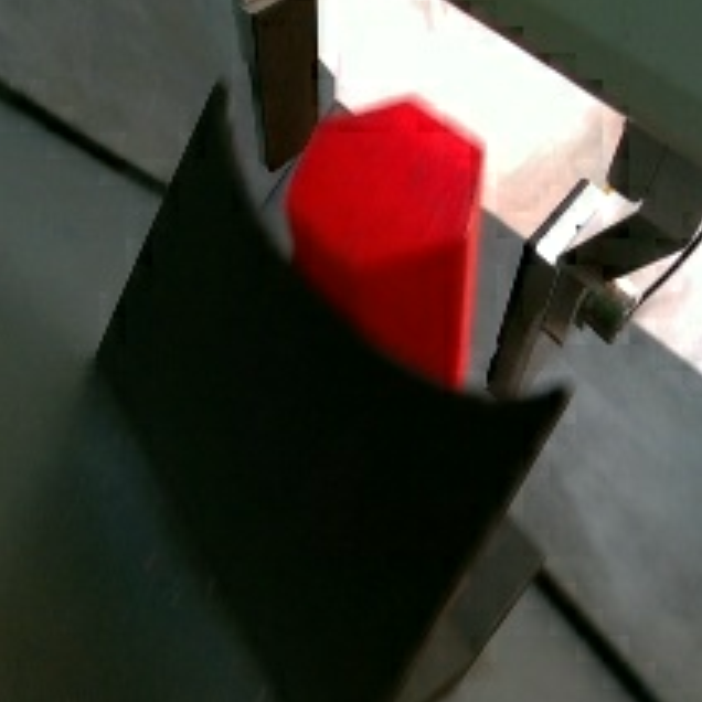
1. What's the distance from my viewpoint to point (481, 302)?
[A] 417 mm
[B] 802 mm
A
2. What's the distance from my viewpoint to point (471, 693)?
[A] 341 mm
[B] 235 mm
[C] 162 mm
C
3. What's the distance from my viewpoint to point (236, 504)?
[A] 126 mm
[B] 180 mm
A
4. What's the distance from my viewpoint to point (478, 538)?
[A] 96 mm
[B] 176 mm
A
